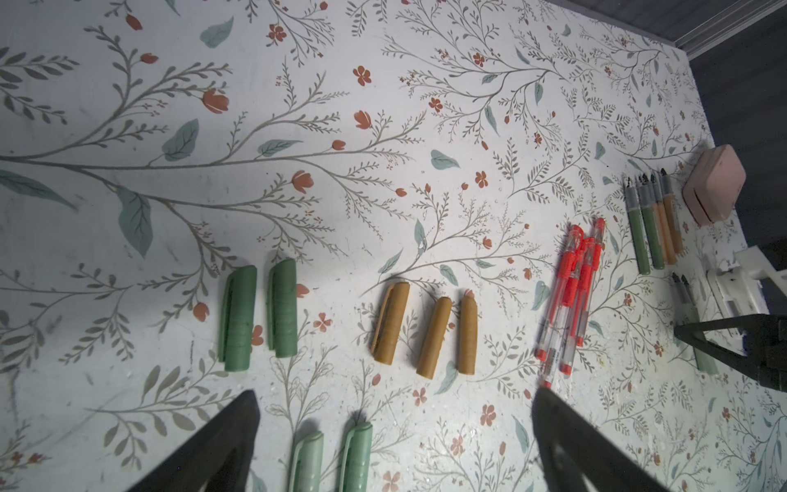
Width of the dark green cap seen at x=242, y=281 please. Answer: 0.019 m
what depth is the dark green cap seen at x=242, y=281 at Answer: 0.167 m
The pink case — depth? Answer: 0.415 m
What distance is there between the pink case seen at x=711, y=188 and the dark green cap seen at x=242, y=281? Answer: 0.632 m
